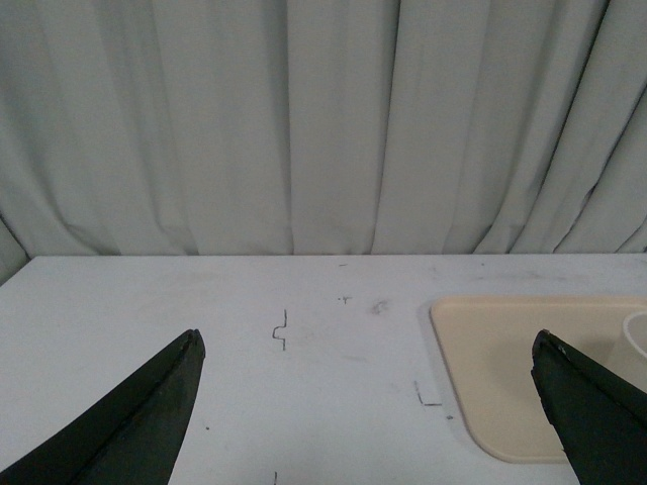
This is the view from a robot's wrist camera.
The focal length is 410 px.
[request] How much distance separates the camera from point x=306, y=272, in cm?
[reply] 57.9cm
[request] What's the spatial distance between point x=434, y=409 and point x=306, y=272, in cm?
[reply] 26.5cm
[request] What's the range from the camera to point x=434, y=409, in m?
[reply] 0.379m
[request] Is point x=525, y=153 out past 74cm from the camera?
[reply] nope
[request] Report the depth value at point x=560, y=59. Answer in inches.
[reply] 17.4in
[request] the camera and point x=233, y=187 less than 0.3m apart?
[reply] nope
